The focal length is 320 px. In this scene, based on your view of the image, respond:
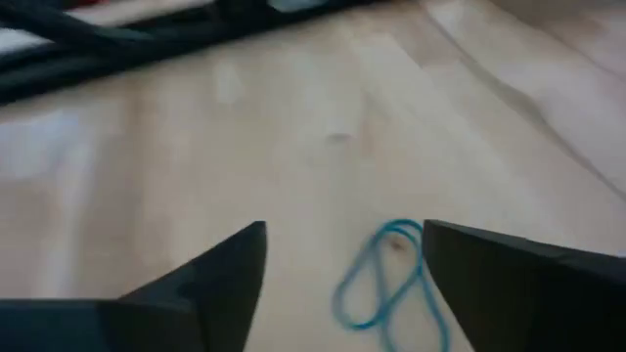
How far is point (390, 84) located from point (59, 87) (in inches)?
14.12

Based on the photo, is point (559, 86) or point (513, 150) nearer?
point (513, 150)

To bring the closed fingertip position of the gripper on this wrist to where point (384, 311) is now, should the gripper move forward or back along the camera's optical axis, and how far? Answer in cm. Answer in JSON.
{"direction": "forward", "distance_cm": 6.4}

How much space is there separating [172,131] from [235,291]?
0.805ft

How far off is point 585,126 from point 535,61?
8.6 centimetres

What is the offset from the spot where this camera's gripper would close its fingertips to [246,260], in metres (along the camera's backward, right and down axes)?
(0.023, -0.029, 0.004)

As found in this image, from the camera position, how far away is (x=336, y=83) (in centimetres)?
29.9

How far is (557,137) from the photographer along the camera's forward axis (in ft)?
0.752

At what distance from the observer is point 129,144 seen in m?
0.283

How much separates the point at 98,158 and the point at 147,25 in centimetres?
17.0

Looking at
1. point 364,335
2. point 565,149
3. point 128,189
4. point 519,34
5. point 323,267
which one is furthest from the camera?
point 519,34

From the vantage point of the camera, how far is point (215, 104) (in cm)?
30.4

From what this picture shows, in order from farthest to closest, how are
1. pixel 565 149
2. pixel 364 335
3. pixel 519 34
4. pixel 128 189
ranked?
pixel 519 34 > pixel 128 189 > pixel 565 149 > pixel 364 335

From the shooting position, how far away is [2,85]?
0.333m

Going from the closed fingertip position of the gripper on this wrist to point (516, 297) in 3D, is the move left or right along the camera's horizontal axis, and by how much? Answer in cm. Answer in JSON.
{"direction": "right", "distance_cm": 3.0}

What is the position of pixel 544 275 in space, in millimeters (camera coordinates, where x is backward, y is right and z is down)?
(-64, 47, 20)

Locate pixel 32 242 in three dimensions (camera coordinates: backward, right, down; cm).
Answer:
(-23.1, -20.7, 4.8)

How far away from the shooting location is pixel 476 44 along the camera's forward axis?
310 millimetres

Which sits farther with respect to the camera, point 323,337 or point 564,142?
point 564,142

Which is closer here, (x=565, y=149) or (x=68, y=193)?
(x=565, y=149)

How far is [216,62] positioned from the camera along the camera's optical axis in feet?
1.142

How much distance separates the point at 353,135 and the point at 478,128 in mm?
96

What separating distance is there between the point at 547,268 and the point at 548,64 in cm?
29.4

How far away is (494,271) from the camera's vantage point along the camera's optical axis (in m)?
0.071

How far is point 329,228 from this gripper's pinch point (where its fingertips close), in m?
0.100

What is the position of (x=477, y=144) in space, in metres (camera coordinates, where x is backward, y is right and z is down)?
(-0.235, 0.122, -0.025)

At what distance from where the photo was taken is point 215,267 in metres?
0.072
